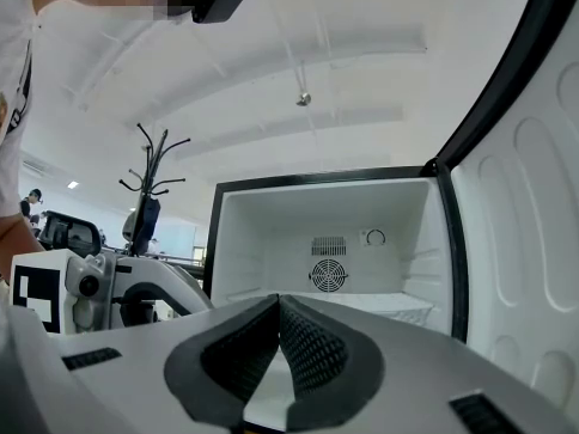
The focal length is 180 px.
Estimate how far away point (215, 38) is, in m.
2.006
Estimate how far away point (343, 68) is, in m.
2.307
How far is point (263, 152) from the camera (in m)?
4.267
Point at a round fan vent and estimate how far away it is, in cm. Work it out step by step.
Pixel: (328, 276)
Edge pixels: (317, 263), (340, 286)
Apparent size = sqrt((340 - 317)^2 + (286 - 263)^2) = 33 px
True size: about 8.7 cm
Distance = focal length * true size / apparent size = 180 * 8.7 / 33 = 47.5 cm
